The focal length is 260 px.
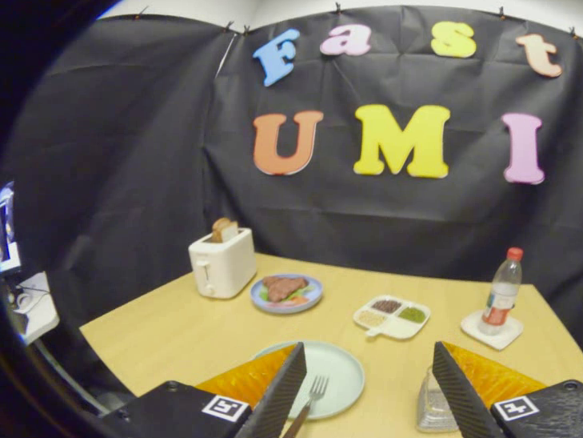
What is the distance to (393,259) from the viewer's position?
88.1 centimetres

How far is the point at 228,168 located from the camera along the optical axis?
1.222 m

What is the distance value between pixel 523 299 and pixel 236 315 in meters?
0.784

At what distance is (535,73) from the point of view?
0.509 metres

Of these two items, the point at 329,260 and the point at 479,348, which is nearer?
the point at 479,348

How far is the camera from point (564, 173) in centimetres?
50.8

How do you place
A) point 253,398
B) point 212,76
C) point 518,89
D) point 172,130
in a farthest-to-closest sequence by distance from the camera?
point 212,76
point 172,130
point 518,89
point 253,398

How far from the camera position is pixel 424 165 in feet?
2.624

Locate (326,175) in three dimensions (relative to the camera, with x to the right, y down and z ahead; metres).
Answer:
(0.130, -0.191, 0.980)

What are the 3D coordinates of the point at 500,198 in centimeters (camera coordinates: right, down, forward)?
(69.5, -9.1, 66.4)

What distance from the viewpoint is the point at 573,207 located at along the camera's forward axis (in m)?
0.490

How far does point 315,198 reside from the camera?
1.009 metres

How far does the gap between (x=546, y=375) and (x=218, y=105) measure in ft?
5.636

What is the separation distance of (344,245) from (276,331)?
54.8 centimetres

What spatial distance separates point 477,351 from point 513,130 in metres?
0.859

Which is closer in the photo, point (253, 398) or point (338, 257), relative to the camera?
point (253, 398)

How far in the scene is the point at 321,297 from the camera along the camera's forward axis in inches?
24.66
